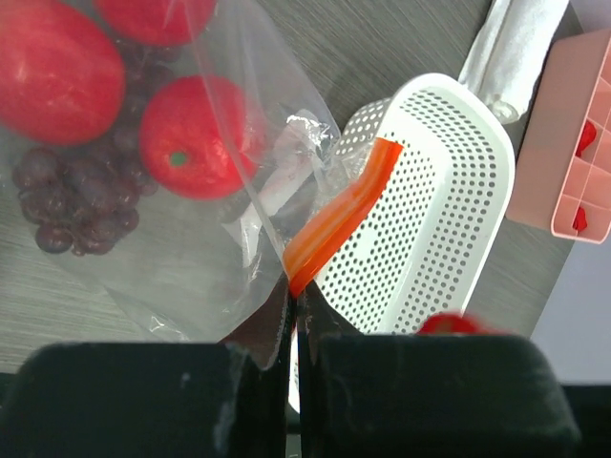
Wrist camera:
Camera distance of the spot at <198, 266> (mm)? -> 356
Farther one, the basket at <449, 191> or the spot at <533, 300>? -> spot at <533, 300>
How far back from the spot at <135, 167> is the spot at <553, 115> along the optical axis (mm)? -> 265
